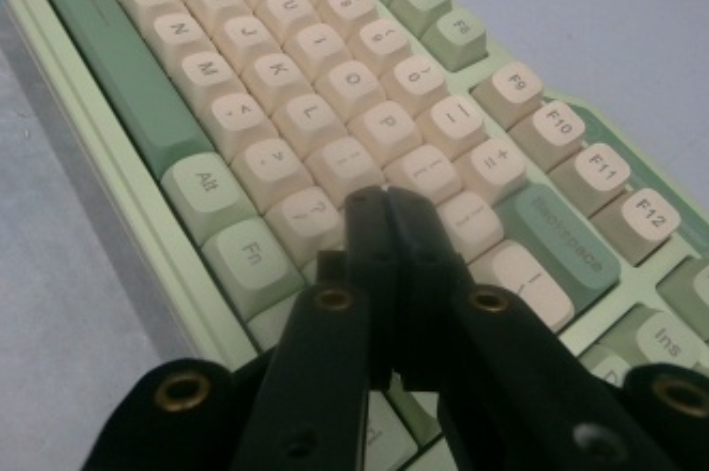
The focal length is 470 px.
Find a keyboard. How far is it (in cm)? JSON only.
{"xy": [273, 84], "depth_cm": 14.0}
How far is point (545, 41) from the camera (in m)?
0.233
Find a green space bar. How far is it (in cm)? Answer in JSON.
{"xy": [161, 127], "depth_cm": 12.7}
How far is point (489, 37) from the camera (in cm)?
17.3
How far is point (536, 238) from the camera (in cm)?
12.8
